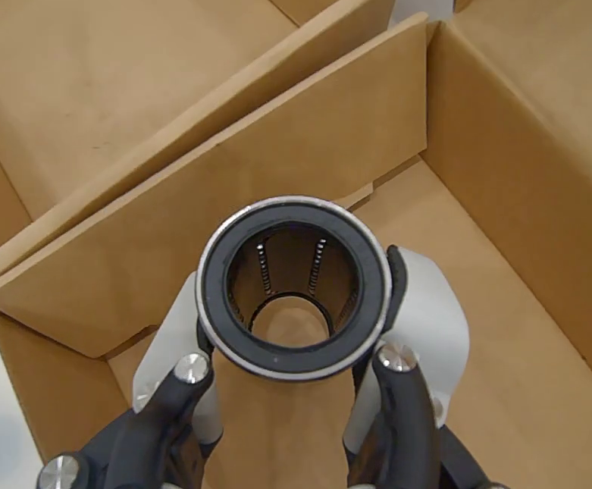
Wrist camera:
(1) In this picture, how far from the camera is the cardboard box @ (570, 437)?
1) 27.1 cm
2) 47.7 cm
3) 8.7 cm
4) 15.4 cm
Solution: 4) 15.4 cm
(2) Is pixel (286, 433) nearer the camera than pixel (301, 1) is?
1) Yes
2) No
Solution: 1) Yes
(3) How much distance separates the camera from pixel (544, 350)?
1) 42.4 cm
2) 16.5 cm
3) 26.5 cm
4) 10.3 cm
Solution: 2) 16.5 cm
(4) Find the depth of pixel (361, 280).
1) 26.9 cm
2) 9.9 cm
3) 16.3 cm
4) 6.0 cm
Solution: 2) 9.9 cm
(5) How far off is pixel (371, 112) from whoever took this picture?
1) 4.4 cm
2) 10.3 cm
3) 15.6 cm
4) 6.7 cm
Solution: 3) 15.6 cm
